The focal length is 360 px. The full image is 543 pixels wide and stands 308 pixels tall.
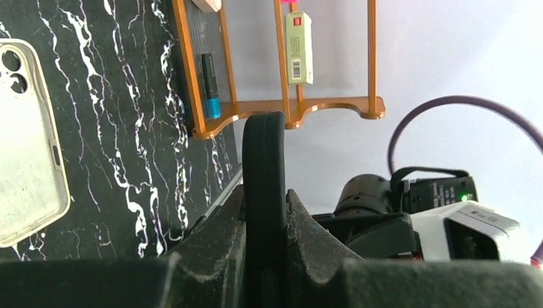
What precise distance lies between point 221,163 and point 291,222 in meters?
0.628

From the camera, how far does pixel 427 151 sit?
2.459 feet

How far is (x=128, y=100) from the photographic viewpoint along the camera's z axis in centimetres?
42.5

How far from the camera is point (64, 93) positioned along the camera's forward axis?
33.0 cm

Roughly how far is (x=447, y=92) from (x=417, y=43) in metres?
0.114

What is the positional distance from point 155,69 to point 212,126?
5.66 inches

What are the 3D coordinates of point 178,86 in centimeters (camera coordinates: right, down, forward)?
(-14.2, -10.3, 54.4)

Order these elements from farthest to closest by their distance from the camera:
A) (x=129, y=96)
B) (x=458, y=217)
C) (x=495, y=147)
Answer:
(x=495, y=147), (x=129, y=96), (x=458, y=217)

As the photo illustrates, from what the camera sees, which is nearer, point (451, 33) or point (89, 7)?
point (89, 7)

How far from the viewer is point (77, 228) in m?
0.345

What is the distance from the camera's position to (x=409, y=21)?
2.177 ft

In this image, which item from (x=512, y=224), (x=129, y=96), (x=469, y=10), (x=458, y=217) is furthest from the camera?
(x=469, y=10)

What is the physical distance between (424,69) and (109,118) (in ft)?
1.890

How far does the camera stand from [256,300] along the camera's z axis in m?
0.096

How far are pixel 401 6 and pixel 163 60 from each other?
1.467 feet

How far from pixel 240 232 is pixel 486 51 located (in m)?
0.721

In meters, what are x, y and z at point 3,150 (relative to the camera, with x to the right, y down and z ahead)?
(-0.204, -0.003, 0.269)

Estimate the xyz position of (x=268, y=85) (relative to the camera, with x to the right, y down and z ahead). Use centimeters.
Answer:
(-0.7, -14.7, 76.9)

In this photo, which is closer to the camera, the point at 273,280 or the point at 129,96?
the point at 273,280

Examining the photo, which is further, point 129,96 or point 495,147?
point 495,147

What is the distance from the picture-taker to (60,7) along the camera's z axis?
1.070 ft

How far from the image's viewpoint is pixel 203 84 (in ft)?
1.914

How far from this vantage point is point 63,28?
0.329 meters
